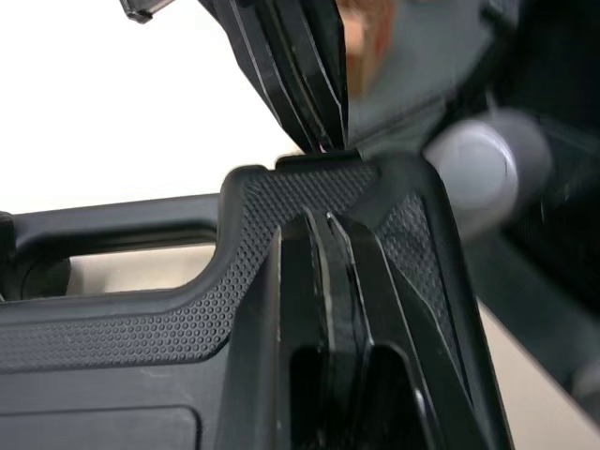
Depth to the spot at <486, 181>, please. [metres] Tell me briefly.

About 0.304 m from the camera.

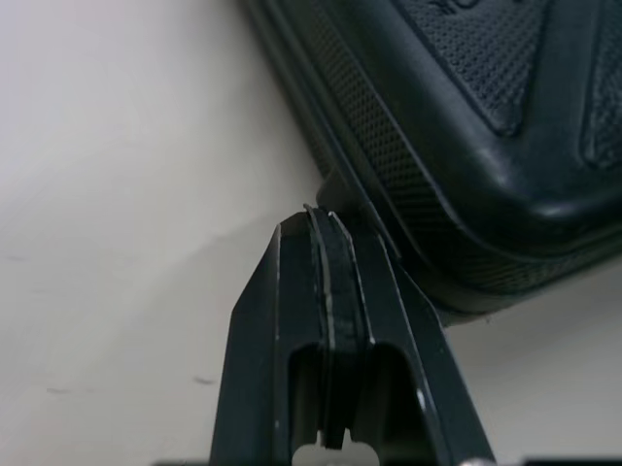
Depth to the spot at <447, 214>, please. [metres] Tell me briefly.

About 0.064 m from the camera.

